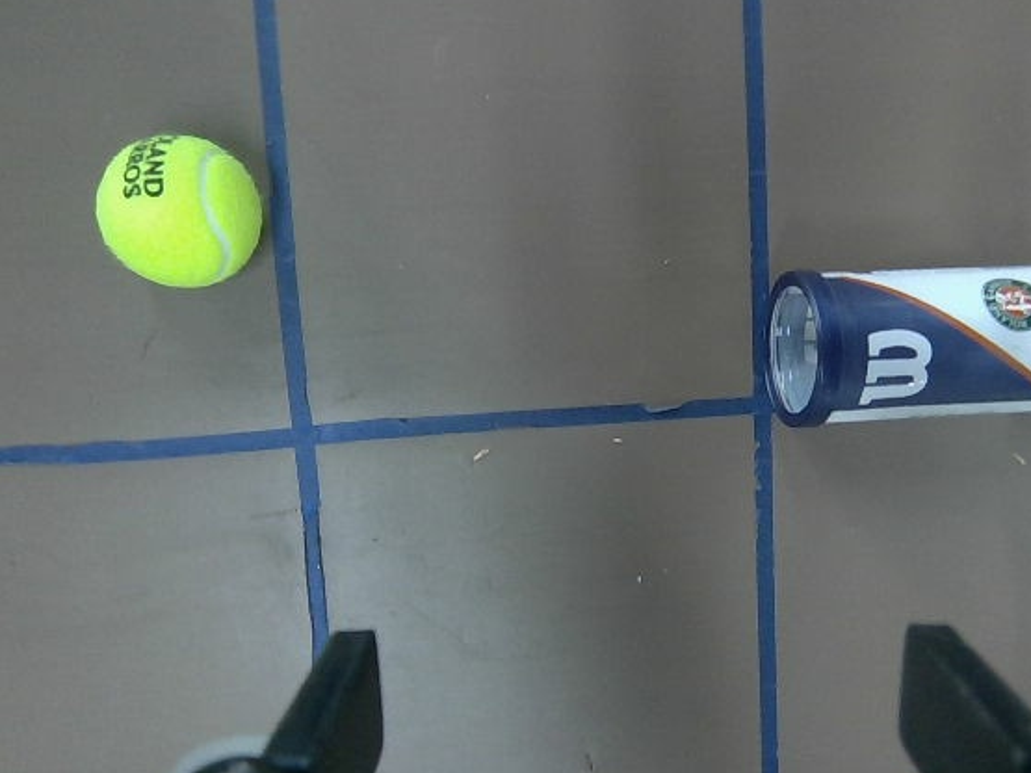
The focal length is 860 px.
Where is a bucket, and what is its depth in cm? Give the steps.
Location: (953, 344)
Edge pixels: (960, 268), (964, 413)
Size in the image = sqrt((964 - 960)^2 + (413 - 268)^2) = 145 px
Actual size ≈ 6.7 cm
Depth = focal length * actual size / size in the image = 860 * 6.7 / 145 = 39.7 cm
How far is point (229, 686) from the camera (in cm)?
44.3
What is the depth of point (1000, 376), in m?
0.390
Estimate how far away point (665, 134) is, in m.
0.440
